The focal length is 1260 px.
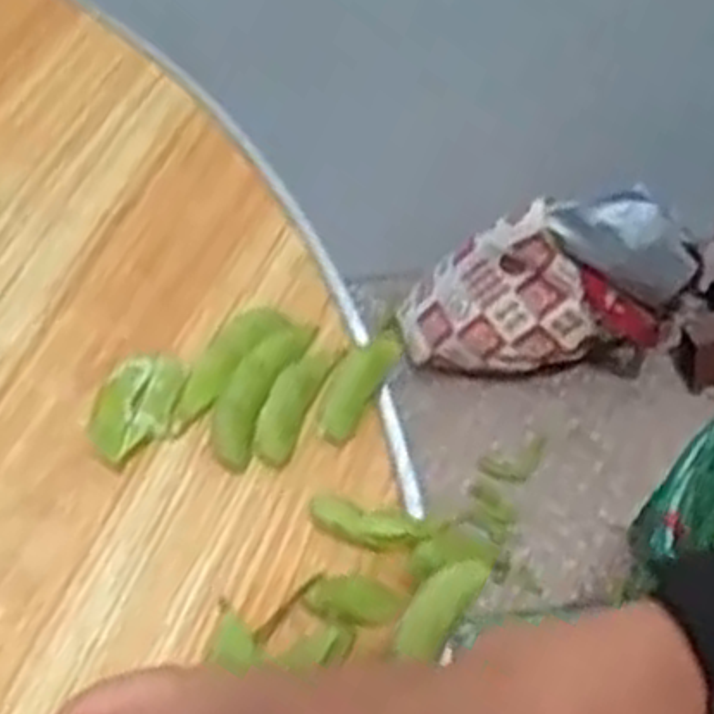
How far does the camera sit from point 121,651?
369 mm

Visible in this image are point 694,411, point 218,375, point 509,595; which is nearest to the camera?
point 218,375

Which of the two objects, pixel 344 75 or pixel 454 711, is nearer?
pixel 454 711

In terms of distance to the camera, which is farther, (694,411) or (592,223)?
(694,411)

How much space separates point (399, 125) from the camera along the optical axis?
2.03 meters

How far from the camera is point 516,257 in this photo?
130.6 cm

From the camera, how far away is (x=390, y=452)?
1.327ft

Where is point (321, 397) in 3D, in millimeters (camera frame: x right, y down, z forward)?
(-11, 13, 414)

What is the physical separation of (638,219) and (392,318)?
0.38 meters

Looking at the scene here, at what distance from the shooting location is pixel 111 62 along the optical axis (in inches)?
22.49

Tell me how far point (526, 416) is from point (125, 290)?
987 millimetres

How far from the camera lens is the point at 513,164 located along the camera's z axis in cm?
202.7

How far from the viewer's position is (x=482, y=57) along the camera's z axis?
1.87 m

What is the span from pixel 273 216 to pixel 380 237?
67.92 inches

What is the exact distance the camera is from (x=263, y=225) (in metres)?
0.48

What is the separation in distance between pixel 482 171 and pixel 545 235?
2.672 feet

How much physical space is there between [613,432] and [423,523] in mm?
1010

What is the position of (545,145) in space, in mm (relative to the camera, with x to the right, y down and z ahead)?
(300, -336, 1979)

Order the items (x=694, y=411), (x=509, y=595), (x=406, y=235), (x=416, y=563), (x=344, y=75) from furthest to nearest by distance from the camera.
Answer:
(x=406, y=235) > (x=344, y=75) > (x=694, y=411) > (x=509, y=595) > (x=416, y=563)

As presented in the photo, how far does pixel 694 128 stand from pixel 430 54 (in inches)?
16.26

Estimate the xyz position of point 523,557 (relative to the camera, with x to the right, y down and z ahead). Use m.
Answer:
(0.168, 0.201, 1.278)

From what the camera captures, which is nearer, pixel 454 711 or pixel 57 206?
pixel 454 711

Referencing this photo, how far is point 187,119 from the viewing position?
533 mm
